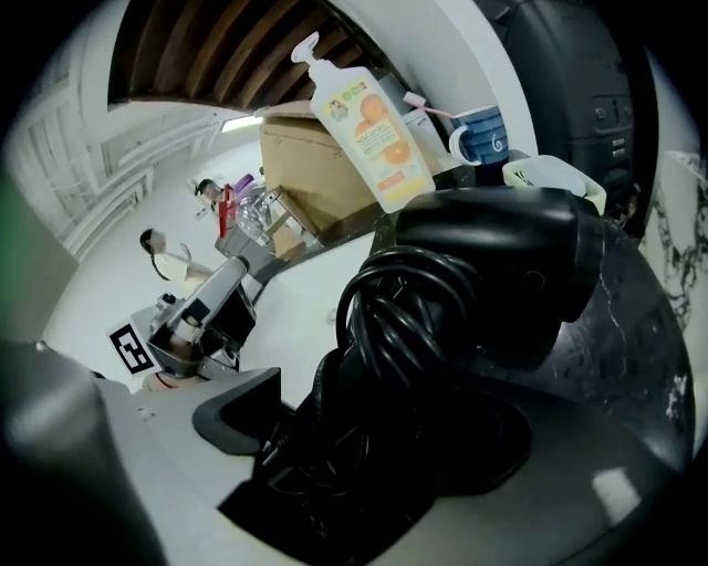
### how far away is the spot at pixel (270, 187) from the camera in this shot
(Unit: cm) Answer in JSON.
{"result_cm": 36.5}

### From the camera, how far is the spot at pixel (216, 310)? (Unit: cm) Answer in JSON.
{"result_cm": 14.0}

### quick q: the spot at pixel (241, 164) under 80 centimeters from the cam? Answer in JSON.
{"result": false}

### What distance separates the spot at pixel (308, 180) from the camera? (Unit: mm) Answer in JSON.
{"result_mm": 342}

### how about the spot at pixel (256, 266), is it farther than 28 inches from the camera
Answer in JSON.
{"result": true}

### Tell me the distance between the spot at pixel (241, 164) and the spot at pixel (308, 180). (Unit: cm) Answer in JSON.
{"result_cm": 305.7}

